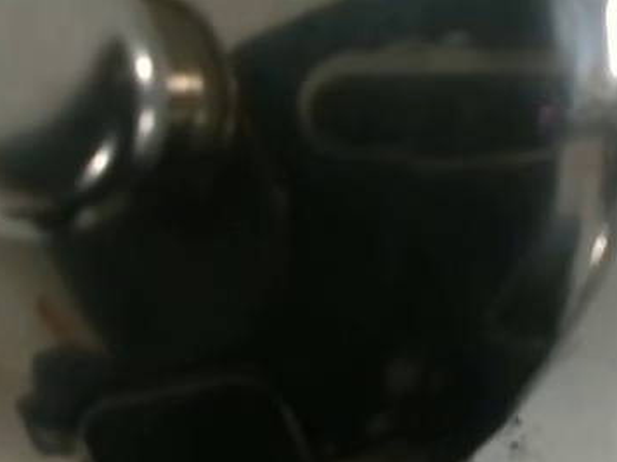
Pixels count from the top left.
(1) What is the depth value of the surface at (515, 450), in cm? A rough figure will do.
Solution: 19 centimetres
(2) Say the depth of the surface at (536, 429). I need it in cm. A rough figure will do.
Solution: 18 centimetres
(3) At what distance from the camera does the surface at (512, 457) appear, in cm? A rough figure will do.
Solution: 19 centimetres
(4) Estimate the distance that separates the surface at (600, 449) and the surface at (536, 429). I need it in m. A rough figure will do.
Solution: 0.01 metres
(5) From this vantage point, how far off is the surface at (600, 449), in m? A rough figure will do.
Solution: 0.18 metres
